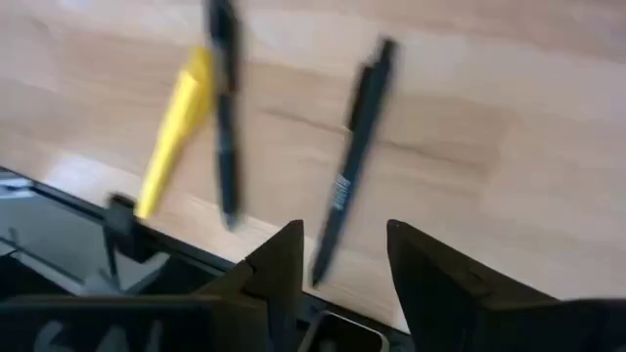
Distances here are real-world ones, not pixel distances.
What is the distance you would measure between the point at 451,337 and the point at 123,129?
0.714 feet

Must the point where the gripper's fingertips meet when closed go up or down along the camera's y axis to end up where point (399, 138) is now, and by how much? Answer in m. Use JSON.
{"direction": "up", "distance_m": 0.036}

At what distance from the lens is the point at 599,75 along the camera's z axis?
0.105 m

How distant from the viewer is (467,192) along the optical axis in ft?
0.447

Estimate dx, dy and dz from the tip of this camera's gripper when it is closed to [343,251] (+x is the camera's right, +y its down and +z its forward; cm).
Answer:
(0.6, 2.3, 6.5)

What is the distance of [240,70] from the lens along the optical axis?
0.510ft

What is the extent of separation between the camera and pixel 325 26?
0.432 feet

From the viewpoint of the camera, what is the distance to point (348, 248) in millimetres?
173

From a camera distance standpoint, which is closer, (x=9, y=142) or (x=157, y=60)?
(x=157, y=60)

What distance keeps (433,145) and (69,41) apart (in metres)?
0.222

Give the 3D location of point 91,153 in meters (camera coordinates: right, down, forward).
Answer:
(-0.163, -0.018, 0.228)

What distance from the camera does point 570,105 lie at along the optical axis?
0.110 meters

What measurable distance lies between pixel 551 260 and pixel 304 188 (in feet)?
0.381

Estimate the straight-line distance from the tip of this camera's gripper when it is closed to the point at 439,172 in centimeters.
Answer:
5.6

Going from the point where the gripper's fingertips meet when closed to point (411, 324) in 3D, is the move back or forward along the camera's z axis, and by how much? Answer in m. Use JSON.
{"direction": "back", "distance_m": 0.025}

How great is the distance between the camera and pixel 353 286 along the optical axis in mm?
182

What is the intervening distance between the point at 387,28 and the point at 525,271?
0.398 feet

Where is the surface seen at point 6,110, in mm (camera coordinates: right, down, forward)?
(-245, -54, 249)

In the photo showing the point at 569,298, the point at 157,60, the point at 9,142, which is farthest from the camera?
the point at 9,142

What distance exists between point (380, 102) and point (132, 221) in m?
0.206

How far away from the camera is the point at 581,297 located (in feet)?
0.456

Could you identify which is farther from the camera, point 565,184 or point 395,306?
point 395,306

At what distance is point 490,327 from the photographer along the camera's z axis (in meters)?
0.051

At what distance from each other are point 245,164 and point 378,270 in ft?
0.307

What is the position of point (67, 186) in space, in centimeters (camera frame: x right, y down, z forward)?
(-20.4, 0.7, 25.8)

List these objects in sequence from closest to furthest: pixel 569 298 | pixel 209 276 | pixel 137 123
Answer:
pixel 569 298 → pixel 137 123 → pixel 209 276
